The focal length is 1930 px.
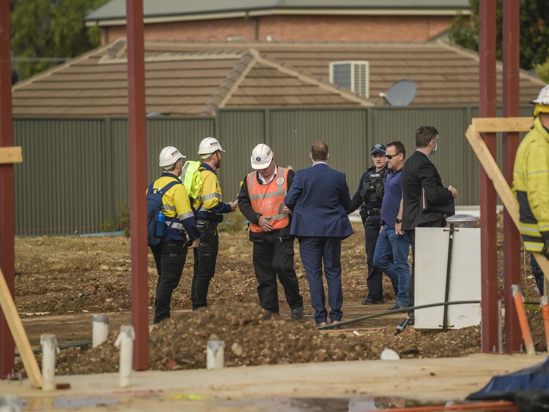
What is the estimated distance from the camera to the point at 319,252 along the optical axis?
72.3 ft

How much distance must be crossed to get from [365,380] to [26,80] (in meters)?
45.7

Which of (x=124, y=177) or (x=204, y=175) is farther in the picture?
(x=124, y=177)

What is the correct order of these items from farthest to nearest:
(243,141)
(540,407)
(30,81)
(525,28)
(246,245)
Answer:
(525,28)
(30,81)
(243,141)
(246,245)
(540,407)

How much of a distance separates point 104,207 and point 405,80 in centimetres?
1023

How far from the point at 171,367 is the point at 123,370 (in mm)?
2227

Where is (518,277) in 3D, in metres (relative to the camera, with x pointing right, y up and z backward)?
(1.95, -0.57, -15.41)

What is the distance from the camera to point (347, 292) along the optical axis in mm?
28312

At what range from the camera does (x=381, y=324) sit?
22.5 m

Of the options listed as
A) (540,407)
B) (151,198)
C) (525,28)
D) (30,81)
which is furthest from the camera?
(525,28)

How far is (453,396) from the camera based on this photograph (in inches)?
508

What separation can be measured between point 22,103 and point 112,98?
2.91 metres

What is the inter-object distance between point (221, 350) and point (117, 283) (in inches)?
574

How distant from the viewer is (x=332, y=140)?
1938 inches

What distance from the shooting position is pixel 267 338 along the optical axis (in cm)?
1630

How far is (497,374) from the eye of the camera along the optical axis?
45.8 ft

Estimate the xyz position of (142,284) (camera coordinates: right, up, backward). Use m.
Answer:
(-0.99, -0.58, -14.45)

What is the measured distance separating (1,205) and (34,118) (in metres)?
30.2

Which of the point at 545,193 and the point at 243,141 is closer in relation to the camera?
the point at 545,193

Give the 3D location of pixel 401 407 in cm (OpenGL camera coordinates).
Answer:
(89, -142, -1359)

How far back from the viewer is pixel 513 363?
14.5m

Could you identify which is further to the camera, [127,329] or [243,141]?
[243,141]

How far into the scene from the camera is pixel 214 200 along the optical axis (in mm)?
22625
